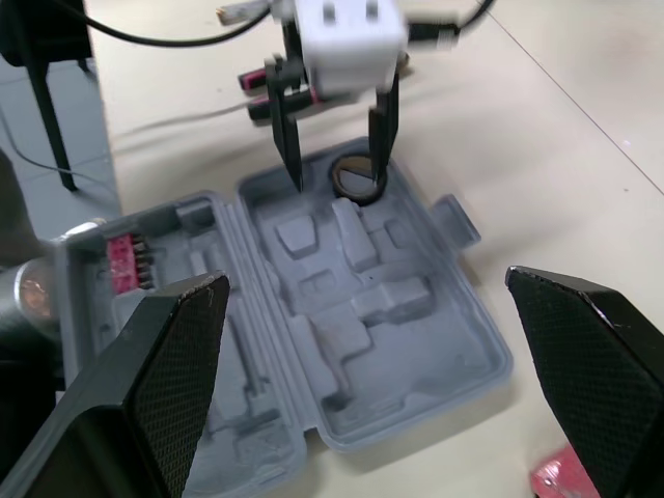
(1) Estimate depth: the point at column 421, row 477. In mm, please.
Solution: 223 millimeters
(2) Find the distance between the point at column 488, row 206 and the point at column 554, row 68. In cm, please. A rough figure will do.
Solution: 18 centimeters
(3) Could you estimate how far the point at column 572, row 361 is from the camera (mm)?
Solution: 77 millimeters
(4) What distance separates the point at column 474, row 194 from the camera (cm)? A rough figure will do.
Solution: 31 centimeters
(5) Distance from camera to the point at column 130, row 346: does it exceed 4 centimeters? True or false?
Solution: true
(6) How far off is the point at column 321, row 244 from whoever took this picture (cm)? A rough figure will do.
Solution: 29 centimeters
